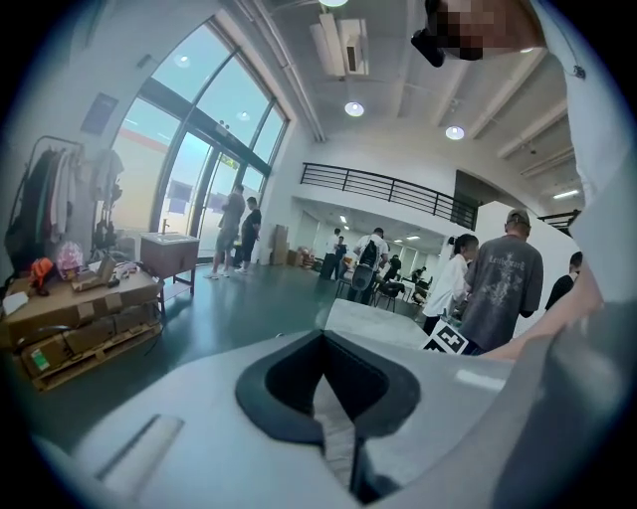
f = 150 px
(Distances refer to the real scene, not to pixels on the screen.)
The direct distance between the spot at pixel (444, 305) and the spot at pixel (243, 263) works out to 11.2 ft.
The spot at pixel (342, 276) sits 10.4 ft from the camera.
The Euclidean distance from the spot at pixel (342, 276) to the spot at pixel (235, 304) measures 7.0 ft.
